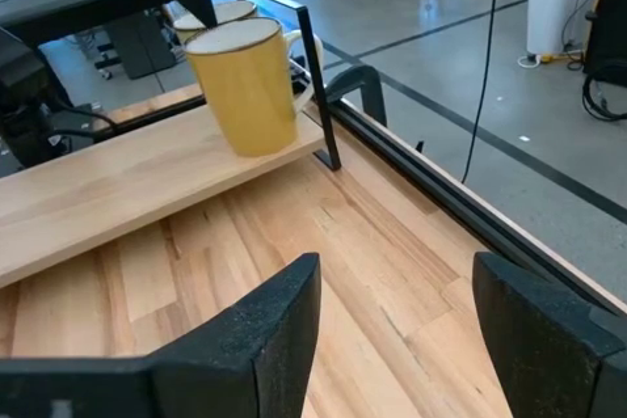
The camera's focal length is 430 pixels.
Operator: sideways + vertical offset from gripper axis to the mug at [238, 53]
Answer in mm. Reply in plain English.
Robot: The alignment correction needed for the mug at [238, 53] in the gripper's own frame is 121 mm left and 41 mm up.
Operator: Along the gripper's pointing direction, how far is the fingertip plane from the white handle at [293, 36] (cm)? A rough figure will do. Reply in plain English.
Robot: The forward offset of the white handle at [293, 36] from the gripper's fingertips along the gripper's axis is 35 cm.
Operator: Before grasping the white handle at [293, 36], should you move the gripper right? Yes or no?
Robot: No
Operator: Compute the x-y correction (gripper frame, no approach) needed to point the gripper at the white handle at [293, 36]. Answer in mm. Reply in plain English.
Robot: In the end effector's frame, pointing the fingers straight at the white handle at [293, 36] calls for a shift of 78 mm left and 55 mm up.
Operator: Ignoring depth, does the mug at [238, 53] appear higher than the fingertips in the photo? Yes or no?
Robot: Yes.
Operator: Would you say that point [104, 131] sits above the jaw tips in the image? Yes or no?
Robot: Yes.
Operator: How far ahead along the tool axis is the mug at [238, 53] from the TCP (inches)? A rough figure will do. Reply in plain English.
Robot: The gripper's remaining advance to be level with the mug at [238, 53] is 12 in.
